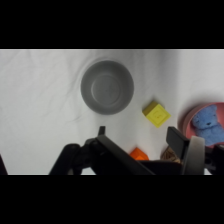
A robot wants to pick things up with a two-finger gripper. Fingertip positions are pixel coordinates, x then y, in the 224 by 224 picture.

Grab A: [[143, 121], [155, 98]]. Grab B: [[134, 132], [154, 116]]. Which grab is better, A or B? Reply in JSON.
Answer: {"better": "A", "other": "finger_hits_object"}

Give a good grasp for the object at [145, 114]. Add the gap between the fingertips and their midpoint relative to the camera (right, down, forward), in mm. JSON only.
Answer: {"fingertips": [[144, 121], [166, 106]], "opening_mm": 85, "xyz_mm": [142, 1, 400]}

